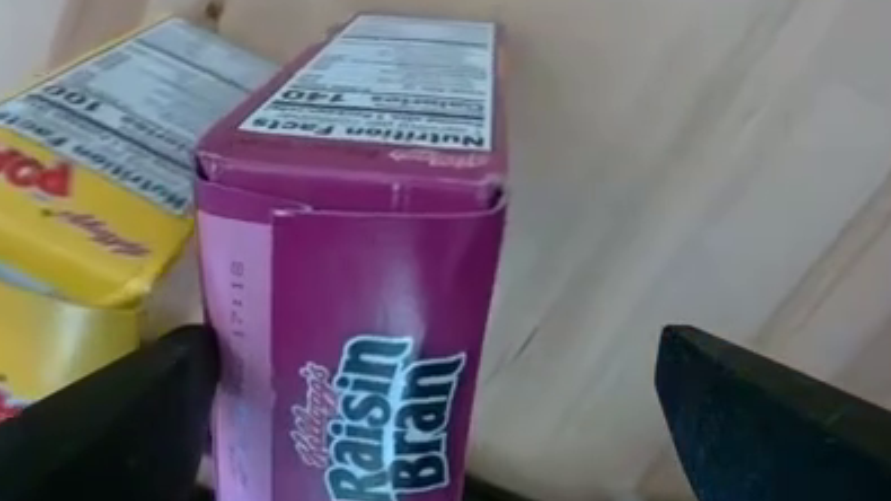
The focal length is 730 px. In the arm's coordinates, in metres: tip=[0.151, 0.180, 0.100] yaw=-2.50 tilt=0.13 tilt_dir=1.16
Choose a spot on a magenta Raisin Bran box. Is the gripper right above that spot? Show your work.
Magenta Raisin Bran box: pixel (364, 294)
Where the gripper would land: (446, 362)
Gap right in the picture ~ -0.012 m
Gap up in the picture ~ 0.013 m
Picture right, in the arm's axes = (cos(yaw), sin(yaw)) = (cos(-2.50), sin(-2.50)) = (-0.801, -0.598)
Picture up, in the arm's axes = (-sin(yaw), cos(yaw)) = (0.598, -0.801)
Move = gap right * picture right + gap up * picture up = -0.012 * (-0.801, -0.598) + 0.013 * (0.598, -0.801) = (0.017, -0.003) m
New position = tip + move = (0.151, 0.180) + (0.017, -0.003) = (0.168, 0.177) m
Distance to move = sqrt(0.017**2 + (-0.003)**2) = 0.017 m
Lined up (within 0.02 m)? 0.017 < 0.02, so yes
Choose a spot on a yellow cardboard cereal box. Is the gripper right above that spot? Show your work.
Yellow cardboard cereal box: pixel (12, 310)
Where the gripper would land: (446, 362)
Gap right in the picture ~ -0.060 m
Gap up in the picture ~ 0.011 m
Picture right, in the arm's axes = (cos(yaw), sin(yaw)) = (cos(-2.50), sin(-2.50)) = (-0.801, -0.598)
Picture up, in the arm's axes = (-sin(yaw), cos(yaw)) = (0.598, -0.801)
Move = gap right * picture right + gap up * picture up = -0.060 * (-0.801, -0.598) + 0.011 * (0.598, -0.801) = (0.055, 0.027) m
New position = tip + move = (0.151, 0.180) + (0.055, 0.027) = (0.206, 0.207) m
Distance to move = sqrt(0.055**2 + 0.027**2) = 0.061 m
Lined up (within 0.02 m)? 0.061 >= 0.02, so no
